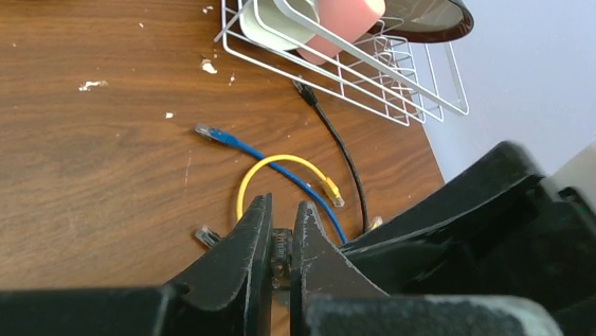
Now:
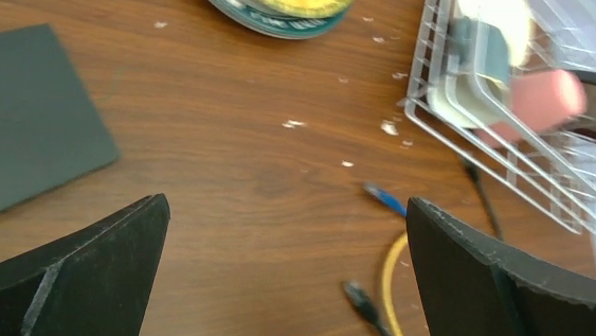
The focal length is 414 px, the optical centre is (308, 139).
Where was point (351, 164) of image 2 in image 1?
[176, 114]
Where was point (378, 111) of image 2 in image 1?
[194, 52]
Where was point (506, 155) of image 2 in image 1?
[334, 69]
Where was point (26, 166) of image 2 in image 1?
out of view
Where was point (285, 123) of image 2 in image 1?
[79, 87]
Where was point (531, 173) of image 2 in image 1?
[357, 80]
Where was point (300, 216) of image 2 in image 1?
[126, 185]
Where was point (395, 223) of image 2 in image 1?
[239, 162]
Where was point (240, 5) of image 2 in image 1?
out of view
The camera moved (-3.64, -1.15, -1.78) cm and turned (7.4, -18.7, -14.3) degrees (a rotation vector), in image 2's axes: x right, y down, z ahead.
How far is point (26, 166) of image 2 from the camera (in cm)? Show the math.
Match in image 1: out of view, so can't triangulate
Depth ~ 23.8 cm
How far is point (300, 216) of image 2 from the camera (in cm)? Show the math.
Match in image 1: (126, 185)
Lens distortion: small
Corrected for the turn = (126, 185) rotated by (-7.4, 18.7, 14.3) degrees = (257, 206)
Shift in x = 257 - 300 = -43 px
Pixels from centre = 257 - 308 = -51 px
Depth = (focal length * move right - pixels from centre * move ahead) / shift = (414 * (-3.64) - (-51) * (-1.78)) / (-43) = (-1506.96 - 90.78) / (-43) = -1597.74 / (-43) = 37.2 cm
